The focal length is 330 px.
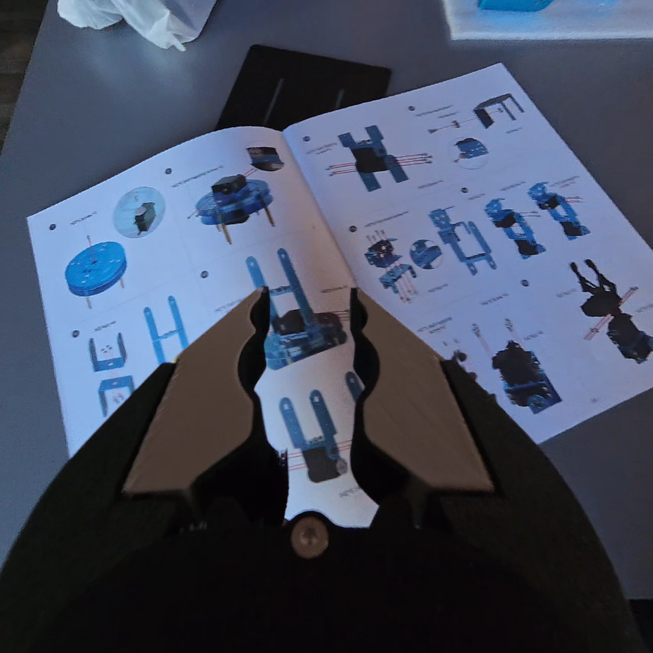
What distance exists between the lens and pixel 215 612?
0.143ft

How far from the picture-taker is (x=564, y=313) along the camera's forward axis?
0.234m

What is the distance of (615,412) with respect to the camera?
0.216m

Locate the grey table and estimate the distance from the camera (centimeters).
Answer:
[125,100], 27.5 centimeters

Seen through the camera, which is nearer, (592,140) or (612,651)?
(612,651)

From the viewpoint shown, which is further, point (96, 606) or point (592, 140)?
point (592, 140)

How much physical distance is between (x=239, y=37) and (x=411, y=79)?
16.3 centimetres

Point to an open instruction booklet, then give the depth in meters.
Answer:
[454, 236], 0.247 meters

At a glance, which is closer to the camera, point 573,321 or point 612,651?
point 612,651

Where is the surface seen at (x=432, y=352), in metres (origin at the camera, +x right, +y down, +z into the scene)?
(0.031, 0.008, 0.099)

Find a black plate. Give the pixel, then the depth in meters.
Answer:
[304,86], 0.286 meters

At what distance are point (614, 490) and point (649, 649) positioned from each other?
0.128 metres

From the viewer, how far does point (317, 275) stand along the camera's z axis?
22.0 cm

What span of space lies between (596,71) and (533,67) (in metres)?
0.055

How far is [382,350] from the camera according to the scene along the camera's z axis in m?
0.099

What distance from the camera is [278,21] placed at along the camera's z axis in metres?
0.308

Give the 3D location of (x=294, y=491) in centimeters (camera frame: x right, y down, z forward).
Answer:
(-1.8, 9.0, 18.1)

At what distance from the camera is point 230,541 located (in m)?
0.051

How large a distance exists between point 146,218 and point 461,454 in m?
0.247

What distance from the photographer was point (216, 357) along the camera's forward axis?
93 millimetres
